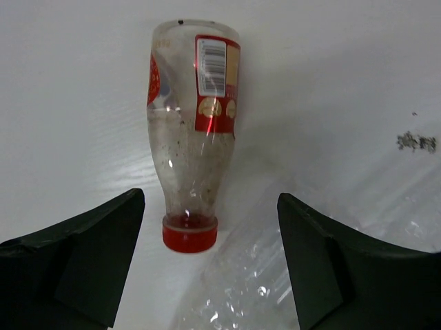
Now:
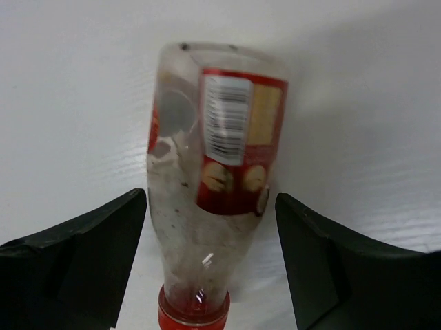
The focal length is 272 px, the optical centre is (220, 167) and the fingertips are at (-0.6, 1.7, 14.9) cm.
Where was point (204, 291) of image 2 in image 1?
[201, 203]
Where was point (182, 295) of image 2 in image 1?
[182, 210]
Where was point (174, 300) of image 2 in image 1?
[176, 215]
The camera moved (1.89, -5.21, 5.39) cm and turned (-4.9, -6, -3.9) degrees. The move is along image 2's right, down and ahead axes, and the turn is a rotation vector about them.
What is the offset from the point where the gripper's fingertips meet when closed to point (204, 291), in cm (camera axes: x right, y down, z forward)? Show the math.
Same point in image 1: (201, 203)
Lens distortion: small
Without the rotation = (201, 203) rotated by (4.9, 6, 3.9) degrees = (228, 179)
Parallax in y = 179 − 291 = -112 px
Pixels from centre = 179 − 167 = 12 px
Depth = (focal length × move down − pixels from centre × move ahead) / parallax = (272 × (-5.21) − 12 × 5.39) / (-112) = (-1417.12 − 64.68) / (-112) = -1481.8 / (-112) = 13.2 cm
Right of the camera = (x − centre x) × depth / focal length = (204 − 220) × 13.2 / 272 = -0.8 cm
Down from the camera = (y − centre y) × depth / focal length = (291 − 167) × 13.2 / 272 = 6.0 cm
Offset = (right, down, depth) − fingertips = (-0.8, 6.0, 13.2) − (-0.6, 1.7, 14.9) = (-0.2, 4.3, -1.7) cm
If I closed now, would that point be between the fingertips? maybe
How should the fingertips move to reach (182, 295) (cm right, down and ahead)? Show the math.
Same point in image 1: (182, 210)
Lens distortion: small
Without the rotation = (182, 210) rotated by (4.9, 6, 3.9) degrees = (209, 184)
Parallax in y = 184 − 295 = -111 px
Pixels from centre = 184 − 167 = 17 px
Depth = (focal length × move down − pixels from centre × move ahead) / parallax = (272 × (-5.21) − 17 × 5.39) / (-111) = (-1417.12 − 91.63) / (-111) = -1508.75 / (-111) = 13.6 cm
Right of the camera = (x − centre x) × depth / focal length = (182 − 220) × 13.6 / 272 = -1.9 cm
Down from the camera = (y − centre y) × depth / focal length = (295 − 167) × 13.6 / 272 = 6.4 cm
Offset = (right, down, depth) − fingertips = (-1.9, 6.4, 13.6) − (-0.6, 1.7, 14.9) = (-1.3, 4.7, -1.3) cm
If I closed now, would that point be between the fingertips? no
